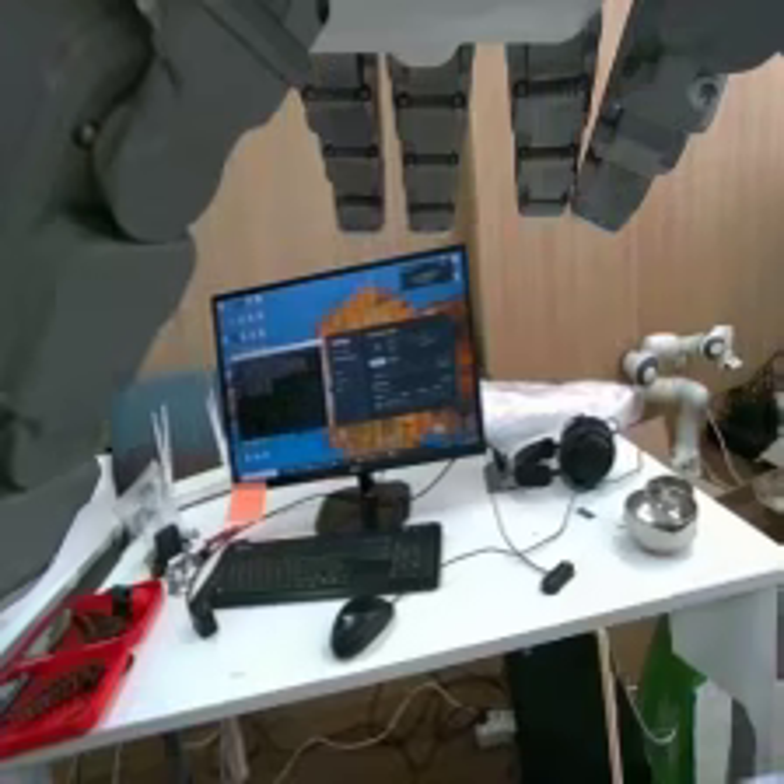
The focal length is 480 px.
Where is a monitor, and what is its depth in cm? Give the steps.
Pixel: (369, 369)
Endpoints: (221, 395), (478, 358)
Size in the image = sqrt((478 - 221)^2 + (395 - 358)^2) = 260 px
Physical size: about 54.7 cm
Distance = focal length * physical size / size in the image = 480 * 54.7 / 260 = 101.0 cm
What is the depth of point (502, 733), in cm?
138.2
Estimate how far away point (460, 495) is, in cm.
104.3
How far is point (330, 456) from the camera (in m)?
1.015
